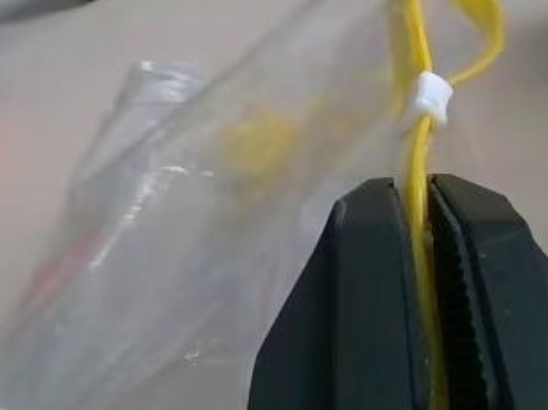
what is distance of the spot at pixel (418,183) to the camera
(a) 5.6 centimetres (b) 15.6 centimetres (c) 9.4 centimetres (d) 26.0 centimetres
(c)
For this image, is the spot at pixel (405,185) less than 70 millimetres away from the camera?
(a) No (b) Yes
(a)
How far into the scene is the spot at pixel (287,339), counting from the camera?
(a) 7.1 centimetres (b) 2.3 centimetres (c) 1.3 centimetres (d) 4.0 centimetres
(a)
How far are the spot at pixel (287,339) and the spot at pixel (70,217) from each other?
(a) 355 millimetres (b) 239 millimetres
(b)
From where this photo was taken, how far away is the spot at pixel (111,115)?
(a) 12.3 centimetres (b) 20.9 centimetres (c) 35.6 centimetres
(c)
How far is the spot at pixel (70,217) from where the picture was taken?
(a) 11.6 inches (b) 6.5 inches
(a)
